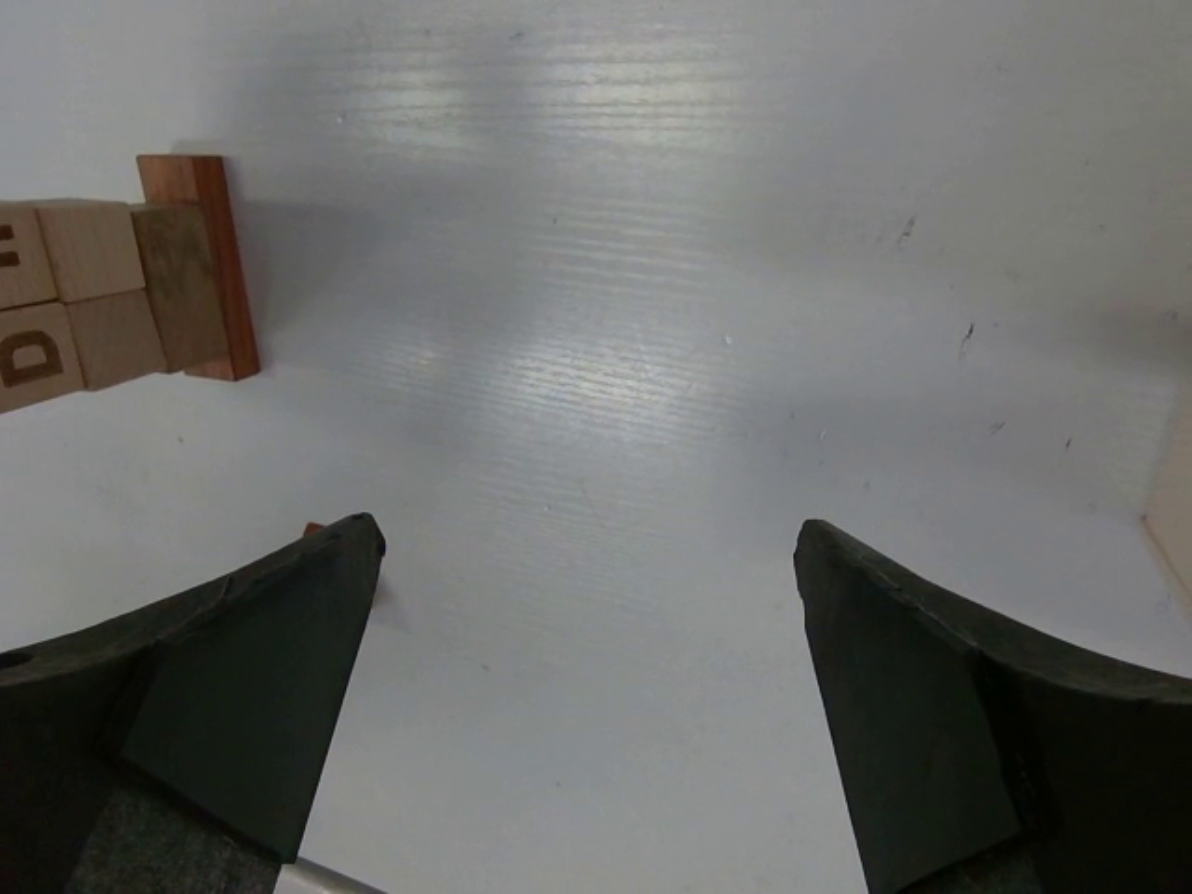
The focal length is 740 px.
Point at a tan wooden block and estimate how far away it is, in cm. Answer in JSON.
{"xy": [88, 237], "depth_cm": 24.0}
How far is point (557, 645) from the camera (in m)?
0.32
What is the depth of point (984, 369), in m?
0.22
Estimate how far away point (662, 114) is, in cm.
22.1
